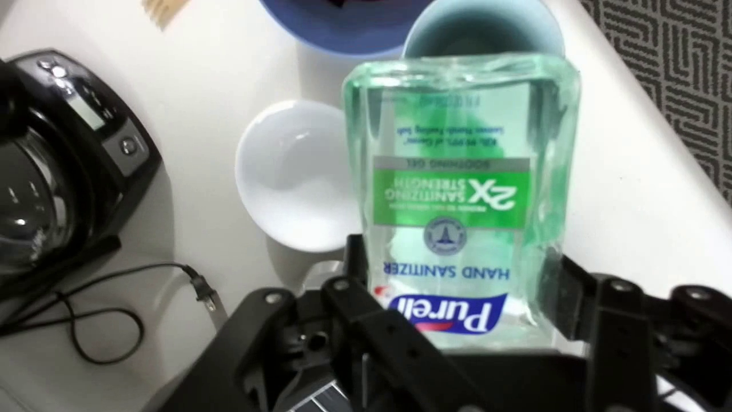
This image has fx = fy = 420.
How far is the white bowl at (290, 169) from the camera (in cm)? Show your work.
Physical size ~ 13.7 cm
Opposite edges: (283, 102), (305, 251)
Apparent size = sqrt((305 - 283)**2 + (251 - 102)**2) = 151 px
Distance = focal length * physical size / apparent size = 420 * 13.7 / 151 = 38.1 cm
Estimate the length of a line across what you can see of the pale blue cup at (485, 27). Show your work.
Physical size ~ 7.7 cm
Opposite edges: (411, 29), (559, 27)
Apparent size = sqrt((559 - 411)**2 + (29 - 27)**2) = 148 px
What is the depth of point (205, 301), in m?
0.471
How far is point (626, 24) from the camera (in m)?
1.128
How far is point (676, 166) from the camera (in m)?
0.348
